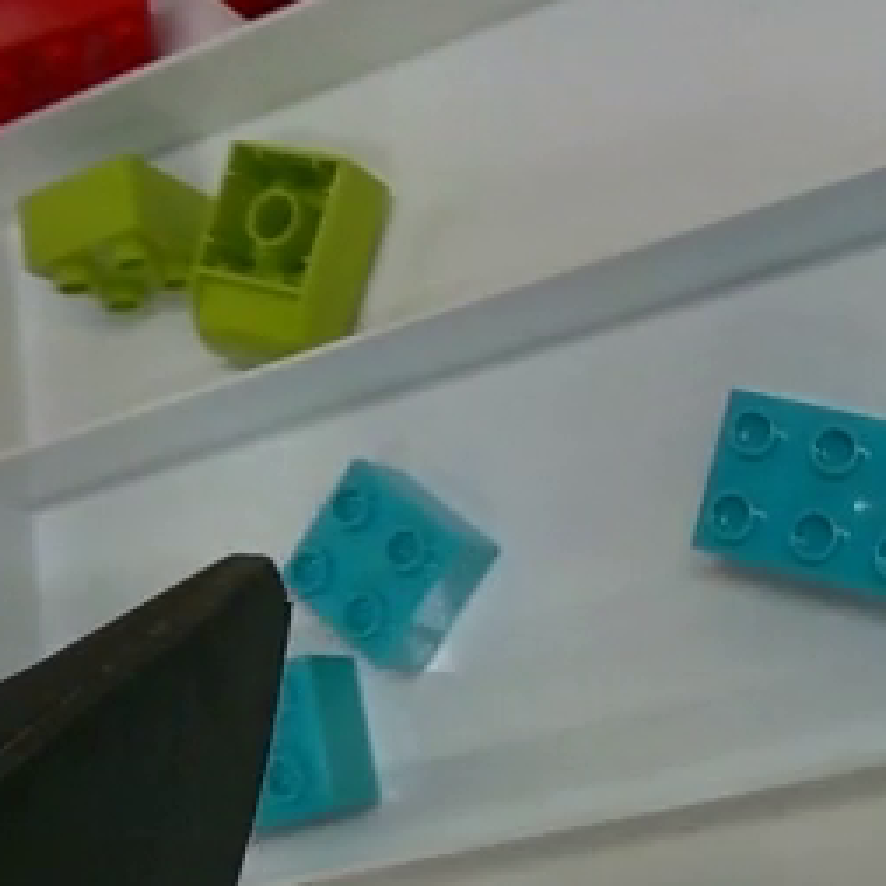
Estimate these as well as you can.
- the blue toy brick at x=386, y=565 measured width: 3.5 centimetres
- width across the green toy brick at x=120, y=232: 3.9 centimetres
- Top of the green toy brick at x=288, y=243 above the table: 2.8 centimetres
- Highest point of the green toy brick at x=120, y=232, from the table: 3.6 centimetres
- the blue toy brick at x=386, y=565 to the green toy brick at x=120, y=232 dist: 9.9 centimetres
